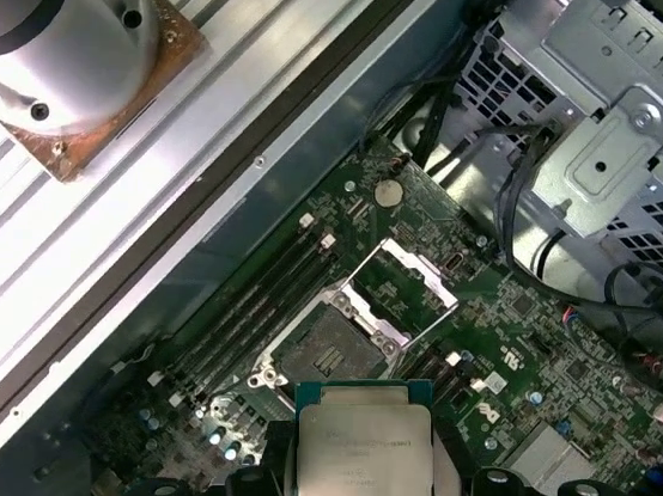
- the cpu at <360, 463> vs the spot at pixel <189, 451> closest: The cpu at <360, 463>.
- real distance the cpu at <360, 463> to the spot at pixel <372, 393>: 22 mm.
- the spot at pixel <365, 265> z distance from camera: 335 mm.
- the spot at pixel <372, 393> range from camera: 156 mm.
